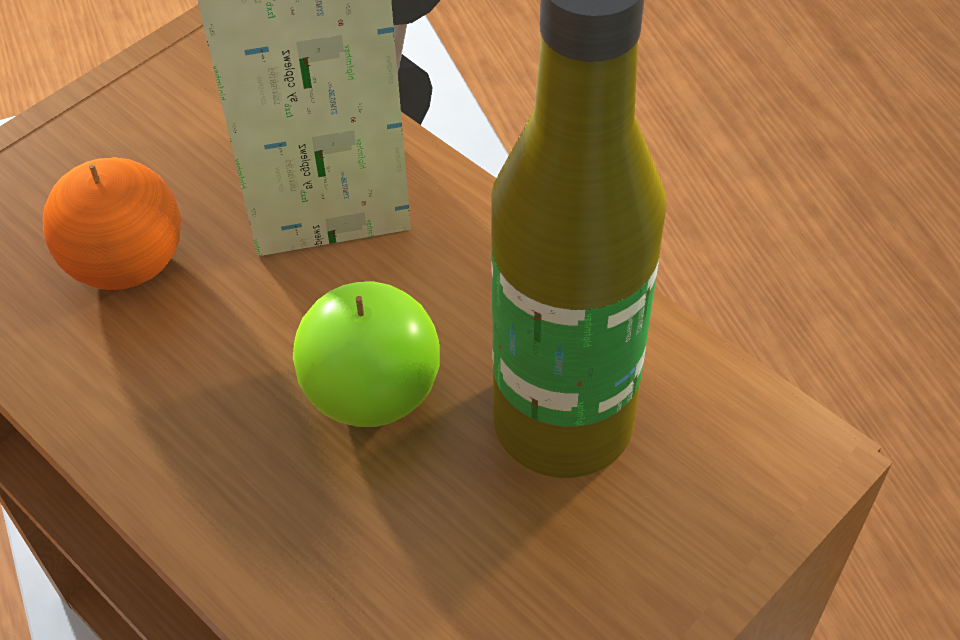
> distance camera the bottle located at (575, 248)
Maybe 429 millimeters.
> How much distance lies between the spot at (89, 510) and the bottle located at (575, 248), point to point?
That's roughly 439 millimeters.
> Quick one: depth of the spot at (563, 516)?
The depth is 533 millimeters.
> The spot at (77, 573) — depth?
The camera is 929 millimeters from the spot at (77, 573).
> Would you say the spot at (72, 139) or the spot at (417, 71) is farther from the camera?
I'd go with the spot at (417, 71).
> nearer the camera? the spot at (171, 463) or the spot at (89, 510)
The spot at (171, 463), I think.
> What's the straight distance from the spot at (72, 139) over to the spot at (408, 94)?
Best guess: 430 millimeters.
